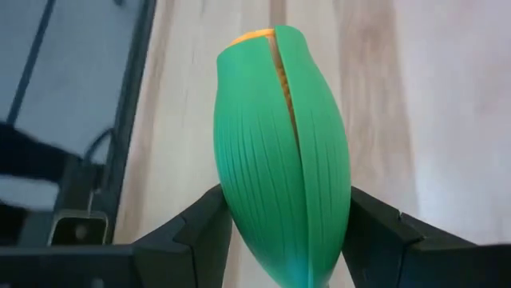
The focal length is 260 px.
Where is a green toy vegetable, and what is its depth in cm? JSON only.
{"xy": [281, 144], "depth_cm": 7.2}
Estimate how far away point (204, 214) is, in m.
0.07
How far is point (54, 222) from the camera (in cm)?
16.5
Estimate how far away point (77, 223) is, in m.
0.18
